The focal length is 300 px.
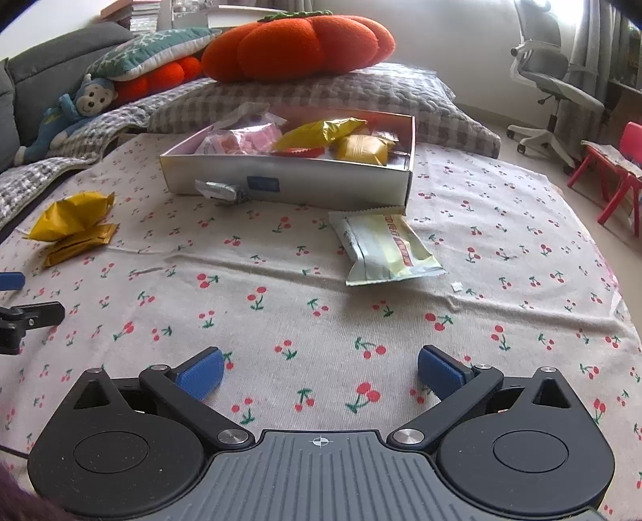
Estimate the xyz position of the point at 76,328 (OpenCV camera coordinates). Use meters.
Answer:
(-0.187, 0.039, 0.168)

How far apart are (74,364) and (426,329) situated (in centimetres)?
23.2

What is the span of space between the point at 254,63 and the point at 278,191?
0.993 ft

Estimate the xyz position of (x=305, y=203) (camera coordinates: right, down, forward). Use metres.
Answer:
(-0.014, -0.066, 0.261)

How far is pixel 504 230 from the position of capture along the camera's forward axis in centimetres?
23.8

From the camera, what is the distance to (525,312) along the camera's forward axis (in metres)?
0.169

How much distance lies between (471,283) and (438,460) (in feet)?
0.557

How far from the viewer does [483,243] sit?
0.735 feet

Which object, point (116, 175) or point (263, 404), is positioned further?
point (116, 175)

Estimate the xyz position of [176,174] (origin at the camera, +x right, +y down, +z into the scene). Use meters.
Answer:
(-0.154, -0.109, 0.277)

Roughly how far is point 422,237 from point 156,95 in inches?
29.70

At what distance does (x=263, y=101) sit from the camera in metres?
0.429

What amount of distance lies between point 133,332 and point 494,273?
0.257 m

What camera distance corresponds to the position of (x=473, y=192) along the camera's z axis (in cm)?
28.7

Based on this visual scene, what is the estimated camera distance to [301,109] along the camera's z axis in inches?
15.08

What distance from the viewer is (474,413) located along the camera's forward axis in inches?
2.63

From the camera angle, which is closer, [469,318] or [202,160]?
[469,318]

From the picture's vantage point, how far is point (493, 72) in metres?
1.507

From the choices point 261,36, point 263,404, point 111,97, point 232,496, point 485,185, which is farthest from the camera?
point 111,97

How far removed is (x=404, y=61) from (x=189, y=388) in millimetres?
2351

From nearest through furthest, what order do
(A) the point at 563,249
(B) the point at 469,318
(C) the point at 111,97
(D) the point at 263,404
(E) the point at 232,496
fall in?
(E) the point at 232,496, (D) the point at 263,404, (B) the point at 469,318, (A) the point at 563,249, (C) the point at 111,97

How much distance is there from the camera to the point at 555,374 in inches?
2.78

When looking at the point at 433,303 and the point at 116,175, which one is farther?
the point at 116,175
